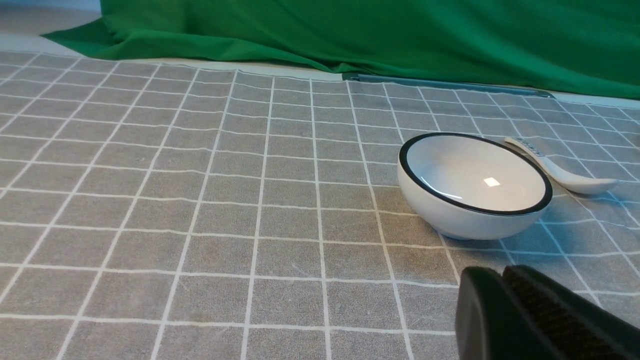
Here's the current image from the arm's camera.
the point at (x=461, y=187)–the black-rimmed white bowl @ (x=475, y=185) distance (mm)	12
viewer distance to the black-rimmed white bowl @ (x=475, y=185) (mm)	375
Euclidean the point at (x=148, y=39)–the small printed spoon @ (x=565, y=172) (mm)	497
distance from camera to the small printed spoon @ (x=565, y=172) (mm)	449
estimated depth of the point at (x=461, y=187) (mm)	373
the point at (x=305, y=21) depth estimate (mm)	593
deeper object, the point at (x=44, y=344) vs the point at (x=148, y=39)	point at (x=148, y=39)
